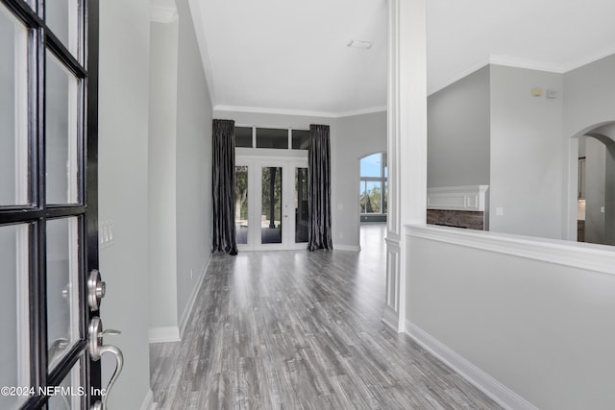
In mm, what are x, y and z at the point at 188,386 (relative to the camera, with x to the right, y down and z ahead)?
(-746, 1142, 1919)

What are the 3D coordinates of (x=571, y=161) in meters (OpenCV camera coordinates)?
(4.05, -0.66, 4.69)

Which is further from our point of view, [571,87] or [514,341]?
[571,87]

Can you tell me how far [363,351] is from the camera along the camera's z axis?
2.36 m

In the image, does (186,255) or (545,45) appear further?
(545,45)

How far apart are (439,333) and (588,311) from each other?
109 centimetres

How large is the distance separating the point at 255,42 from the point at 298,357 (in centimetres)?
381

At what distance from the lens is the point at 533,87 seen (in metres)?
4.66

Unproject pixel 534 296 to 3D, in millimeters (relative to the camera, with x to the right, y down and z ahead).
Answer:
(1197, 481, 1606)

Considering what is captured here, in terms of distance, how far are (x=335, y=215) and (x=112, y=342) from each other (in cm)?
617

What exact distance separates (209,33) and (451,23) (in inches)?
117

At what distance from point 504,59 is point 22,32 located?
5.56m

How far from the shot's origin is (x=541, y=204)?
15.3 feet

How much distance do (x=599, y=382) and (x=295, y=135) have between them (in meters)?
6.55

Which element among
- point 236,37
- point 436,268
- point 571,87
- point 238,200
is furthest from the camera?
point 238,200

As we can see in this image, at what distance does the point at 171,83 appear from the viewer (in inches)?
96.7

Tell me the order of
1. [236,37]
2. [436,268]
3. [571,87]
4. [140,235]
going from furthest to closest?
[571,87], [236,37], [436,268], [140,235]

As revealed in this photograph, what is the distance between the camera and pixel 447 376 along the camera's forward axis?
2035 millimetres

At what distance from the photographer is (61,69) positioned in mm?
650

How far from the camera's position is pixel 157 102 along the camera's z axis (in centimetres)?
245

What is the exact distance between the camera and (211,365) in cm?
216

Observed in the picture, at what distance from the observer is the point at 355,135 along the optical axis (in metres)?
7.13

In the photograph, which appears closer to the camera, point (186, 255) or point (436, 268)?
point (436, 268)
